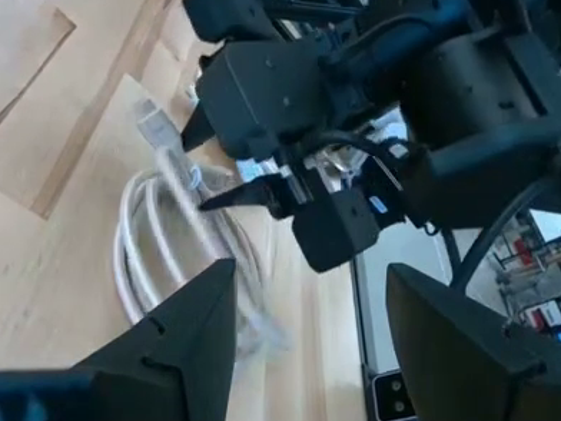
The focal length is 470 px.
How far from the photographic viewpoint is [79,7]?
32.7 cm

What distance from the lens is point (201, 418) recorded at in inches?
2.72

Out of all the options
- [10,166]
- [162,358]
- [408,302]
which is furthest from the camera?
[10,166]

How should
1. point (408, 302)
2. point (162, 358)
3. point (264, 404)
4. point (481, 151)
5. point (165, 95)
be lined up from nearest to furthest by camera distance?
point (162, 358), point (408, 302), point (481, 151), point (264, 404), point (165, 95)

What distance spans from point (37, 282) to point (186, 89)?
0.231 meters

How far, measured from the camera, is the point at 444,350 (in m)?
0.078

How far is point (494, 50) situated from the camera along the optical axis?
0.657 ft

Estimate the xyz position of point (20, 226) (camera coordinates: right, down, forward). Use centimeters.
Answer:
(-12.5, 0.8, 22.1)

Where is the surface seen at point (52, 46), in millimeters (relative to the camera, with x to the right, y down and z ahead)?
(-145, -104, 290)

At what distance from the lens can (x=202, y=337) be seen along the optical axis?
0.070 m

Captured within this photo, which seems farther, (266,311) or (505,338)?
(266,311)

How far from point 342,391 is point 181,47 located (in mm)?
335

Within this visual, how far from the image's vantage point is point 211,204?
0.293 m

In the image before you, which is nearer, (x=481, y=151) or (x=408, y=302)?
(x=408, y=302)

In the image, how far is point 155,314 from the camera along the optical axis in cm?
7.9

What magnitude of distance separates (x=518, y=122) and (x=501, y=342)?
142 mm

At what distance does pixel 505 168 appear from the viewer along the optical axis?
0.190 metres

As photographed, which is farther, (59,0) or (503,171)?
(59,0)

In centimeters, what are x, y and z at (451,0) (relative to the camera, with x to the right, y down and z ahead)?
(8.0, -9.8, 21.4)

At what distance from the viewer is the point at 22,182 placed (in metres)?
0.232

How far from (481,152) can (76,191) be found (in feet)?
0.681

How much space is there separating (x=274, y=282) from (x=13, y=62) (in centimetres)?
23.8

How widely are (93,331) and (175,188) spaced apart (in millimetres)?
107
